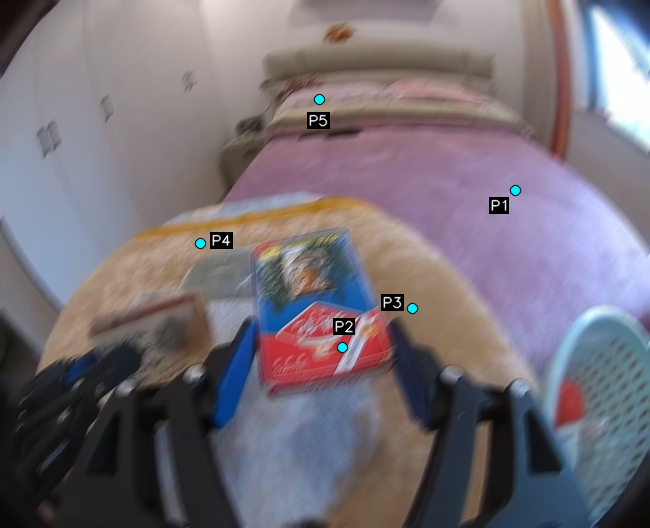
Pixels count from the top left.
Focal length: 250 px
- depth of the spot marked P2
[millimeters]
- about 105 mm
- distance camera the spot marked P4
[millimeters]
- about 267 mm
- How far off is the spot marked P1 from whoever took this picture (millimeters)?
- about 628 mm
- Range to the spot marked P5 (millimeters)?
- about 1261 mm
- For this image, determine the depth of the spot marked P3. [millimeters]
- about 168 mm
